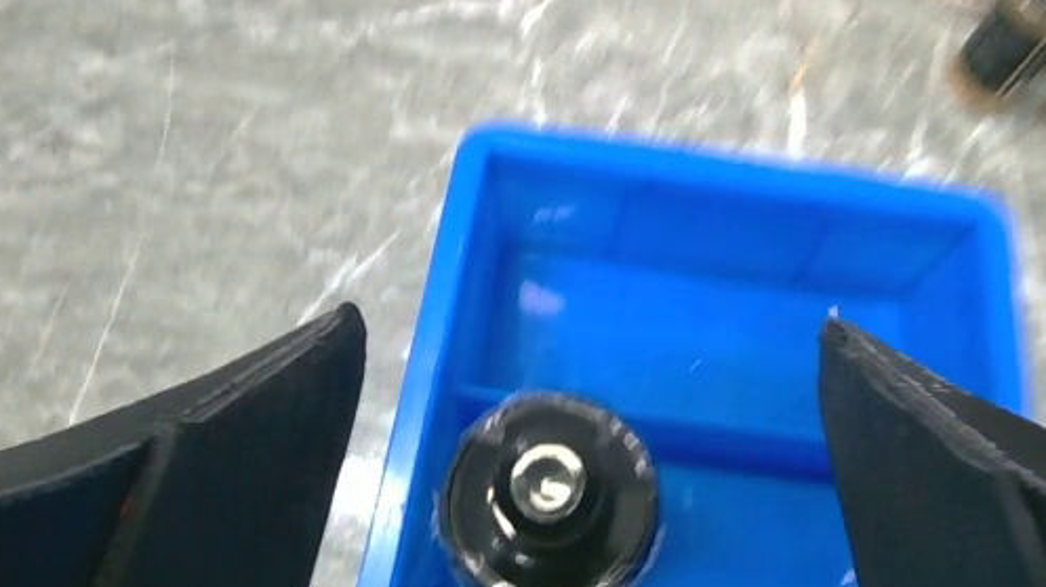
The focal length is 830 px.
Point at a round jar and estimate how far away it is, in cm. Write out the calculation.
Location: (552, 495)
Endpoints: (446, 477), (650, 545)
Size in the image = sqrt((650 - 446)^2 + (545 - 477)^2) = 215 px
True size: about 5.6 cm
Depth = focal length * true size / size in the image = 830 * 5.6 / 215 = 21.6 cm
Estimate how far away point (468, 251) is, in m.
0.276
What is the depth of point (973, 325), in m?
0.292
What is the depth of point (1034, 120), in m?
0.419
